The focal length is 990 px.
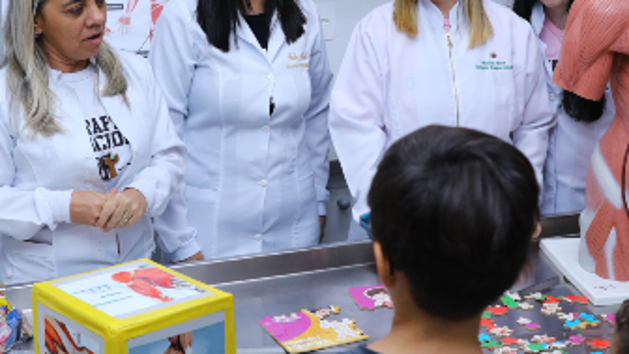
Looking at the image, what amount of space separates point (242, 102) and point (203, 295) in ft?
4.11

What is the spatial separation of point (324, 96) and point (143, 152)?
2.37 ft

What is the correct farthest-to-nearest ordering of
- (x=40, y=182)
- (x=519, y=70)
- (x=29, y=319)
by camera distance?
(x=519, y=70), (x=40, y=182), (x=29, y=319)

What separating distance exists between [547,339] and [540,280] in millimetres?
284

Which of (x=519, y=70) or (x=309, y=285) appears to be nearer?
(x=309, y=285)

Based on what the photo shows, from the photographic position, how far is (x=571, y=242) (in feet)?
6.54

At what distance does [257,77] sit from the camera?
8.02 ft

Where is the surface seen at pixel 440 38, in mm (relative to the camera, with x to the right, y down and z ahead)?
(293, -323, 2292)

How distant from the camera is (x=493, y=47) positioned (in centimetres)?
231

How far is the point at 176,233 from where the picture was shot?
2210 millimetres

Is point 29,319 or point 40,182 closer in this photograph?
point 29,319

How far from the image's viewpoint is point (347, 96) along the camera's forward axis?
7.37 ft

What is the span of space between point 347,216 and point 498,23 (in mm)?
1069

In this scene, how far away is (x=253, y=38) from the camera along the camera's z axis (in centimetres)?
243

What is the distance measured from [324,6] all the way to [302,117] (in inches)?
38.9

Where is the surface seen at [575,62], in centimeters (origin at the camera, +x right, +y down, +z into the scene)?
(48, -21, 184)

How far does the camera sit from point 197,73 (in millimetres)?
2451

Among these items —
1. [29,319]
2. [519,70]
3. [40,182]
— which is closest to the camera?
[29,319]

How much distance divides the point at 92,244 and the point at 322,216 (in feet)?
3.06

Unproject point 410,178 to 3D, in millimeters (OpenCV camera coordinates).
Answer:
(94, 1, 982)

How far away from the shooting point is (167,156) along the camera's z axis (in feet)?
6.96

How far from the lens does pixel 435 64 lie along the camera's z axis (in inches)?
89.6

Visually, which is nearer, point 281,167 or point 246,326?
point 246,326
